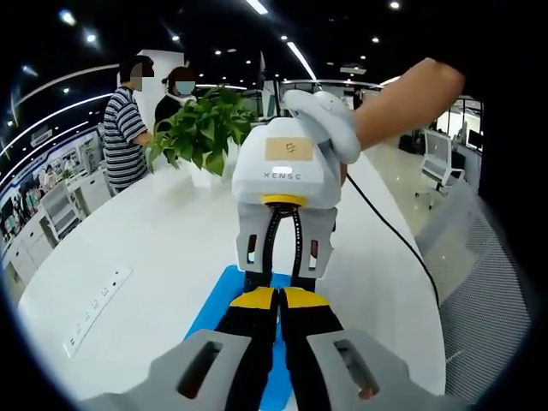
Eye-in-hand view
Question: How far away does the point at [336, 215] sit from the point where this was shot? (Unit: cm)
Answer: The depth is 14.9cm.

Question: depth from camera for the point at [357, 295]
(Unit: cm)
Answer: 23.2cm from the camera.

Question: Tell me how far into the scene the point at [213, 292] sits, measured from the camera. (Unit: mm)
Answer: Roughly 198mm.

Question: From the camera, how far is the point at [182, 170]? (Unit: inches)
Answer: Somewhere near 32.7in.

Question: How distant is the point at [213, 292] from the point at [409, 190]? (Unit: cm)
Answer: Just about 284.8cm.

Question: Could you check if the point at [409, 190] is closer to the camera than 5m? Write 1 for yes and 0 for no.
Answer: 1

